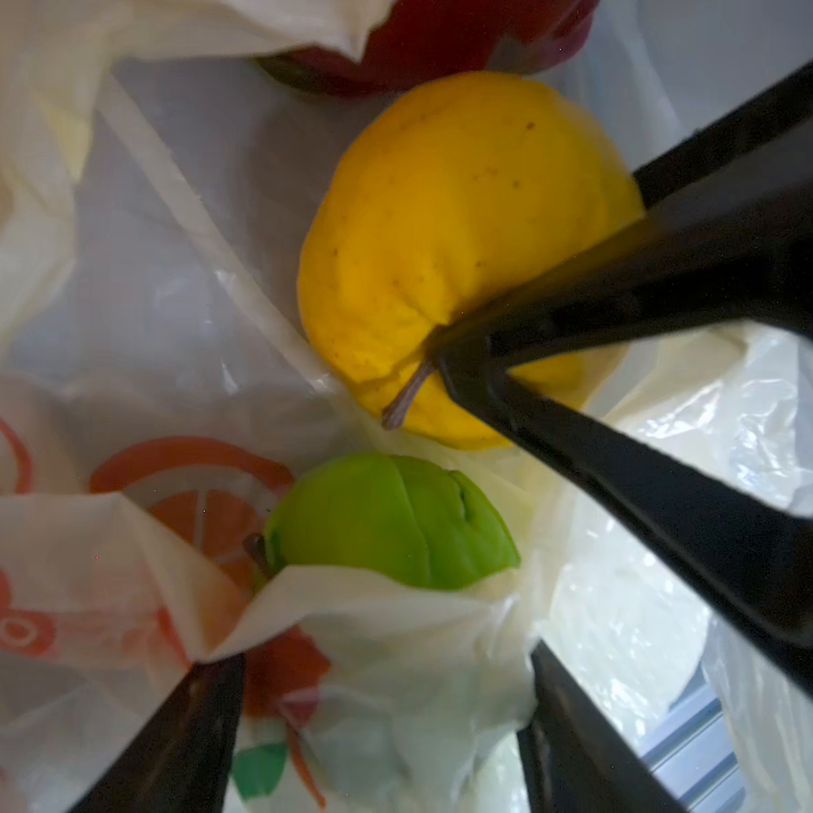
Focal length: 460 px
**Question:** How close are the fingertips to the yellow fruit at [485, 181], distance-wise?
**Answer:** 9.0 cm.

